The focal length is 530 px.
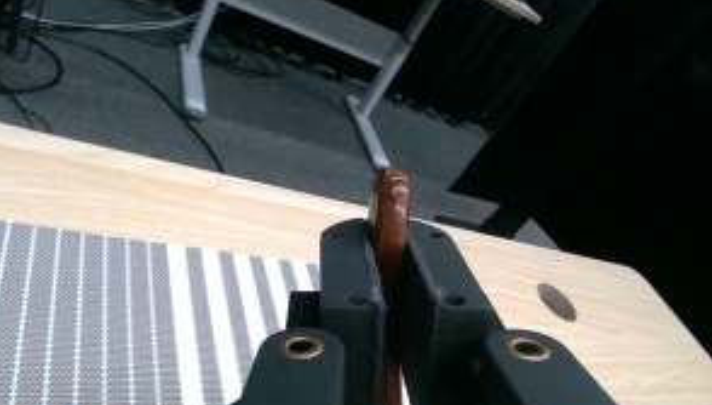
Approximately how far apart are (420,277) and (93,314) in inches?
9.60

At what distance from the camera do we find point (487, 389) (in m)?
0.069

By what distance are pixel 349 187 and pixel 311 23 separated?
0.662 meters

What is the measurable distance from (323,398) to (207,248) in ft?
1.010

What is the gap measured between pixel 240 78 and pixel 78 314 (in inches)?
74.68

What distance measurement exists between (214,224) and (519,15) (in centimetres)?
159.8

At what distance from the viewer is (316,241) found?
420 millimetres

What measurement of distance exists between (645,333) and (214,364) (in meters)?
0.516

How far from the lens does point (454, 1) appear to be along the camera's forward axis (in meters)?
2.462

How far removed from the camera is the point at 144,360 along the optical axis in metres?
0.268

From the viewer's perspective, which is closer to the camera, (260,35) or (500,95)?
(260,35)

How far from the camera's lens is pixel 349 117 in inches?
90.83

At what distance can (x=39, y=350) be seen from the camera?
9.59 inches

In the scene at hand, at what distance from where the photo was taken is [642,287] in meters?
0.697

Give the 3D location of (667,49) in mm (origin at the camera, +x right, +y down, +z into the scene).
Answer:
(868, -425, 1521)

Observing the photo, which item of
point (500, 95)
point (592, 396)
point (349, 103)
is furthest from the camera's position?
point (500, 95)

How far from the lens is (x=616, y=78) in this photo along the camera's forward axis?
5.307 feet

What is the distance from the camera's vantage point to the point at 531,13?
1.710 m

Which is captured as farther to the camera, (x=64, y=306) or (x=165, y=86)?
(x=165, y=86)

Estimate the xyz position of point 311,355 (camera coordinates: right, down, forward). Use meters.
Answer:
(-0.006, 0.020, 0.068)

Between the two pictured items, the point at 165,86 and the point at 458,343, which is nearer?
the point at 458,343

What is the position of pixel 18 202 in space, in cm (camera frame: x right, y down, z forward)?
(-19.9, 0.0, 30.1)

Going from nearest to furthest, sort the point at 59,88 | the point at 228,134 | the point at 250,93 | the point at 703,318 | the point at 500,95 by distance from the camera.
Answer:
the point at 703,318
the point at 59,88
the point at 228,134
the point at 250,93
the point at 500,95
